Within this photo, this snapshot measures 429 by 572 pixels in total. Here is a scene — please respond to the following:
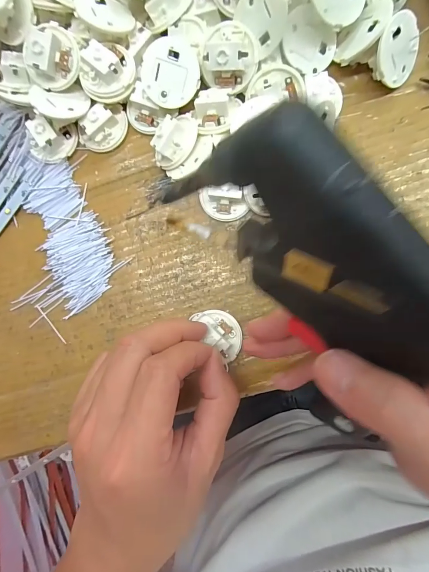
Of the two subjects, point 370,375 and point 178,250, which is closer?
point 370,375

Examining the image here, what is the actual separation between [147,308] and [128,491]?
12.2 centimetres

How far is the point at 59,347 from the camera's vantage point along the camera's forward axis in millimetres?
242

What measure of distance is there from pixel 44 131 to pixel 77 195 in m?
0.05

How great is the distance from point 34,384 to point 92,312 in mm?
73

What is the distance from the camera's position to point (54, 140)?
228 mm

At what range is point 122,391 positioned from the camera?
6.19 inches

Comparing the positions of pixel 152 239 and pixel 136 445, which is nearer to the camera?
pixel 136 445

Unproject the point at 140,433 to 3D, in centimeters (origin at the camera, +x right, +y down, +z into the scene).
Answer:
(-3.3, 6.6, 14.2)

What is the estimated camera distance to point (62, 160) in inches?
9.36

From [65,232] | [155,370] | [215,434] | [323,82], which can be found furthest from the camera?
[65,232]

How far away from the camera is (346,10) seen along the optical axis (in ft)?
0.64

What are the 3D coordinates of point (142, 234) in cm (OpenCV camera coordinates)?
(-5.4, -3.8, 23.7)

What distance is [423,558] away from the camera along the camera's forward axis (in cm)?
21.4

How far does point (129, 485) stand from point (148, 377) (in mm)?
46

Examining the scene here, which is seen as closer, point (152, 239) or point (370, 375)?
point (370, 375)

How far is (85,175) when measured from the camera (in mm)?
242

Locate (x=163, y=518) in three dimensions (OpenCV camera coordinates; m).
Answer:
(-0.026, 0.117, 0.159)

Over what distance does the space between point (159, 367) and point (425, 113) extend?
0.24 meters

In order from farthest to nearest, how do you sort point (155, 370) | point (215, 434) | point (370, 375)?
point (215, 434)
point (155, 370)
point (370, 375)

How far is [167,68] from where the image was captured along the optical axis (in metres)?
0.21

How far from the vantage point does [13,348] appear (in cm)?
24.9

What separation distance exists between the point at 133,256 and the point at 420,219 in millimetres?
186
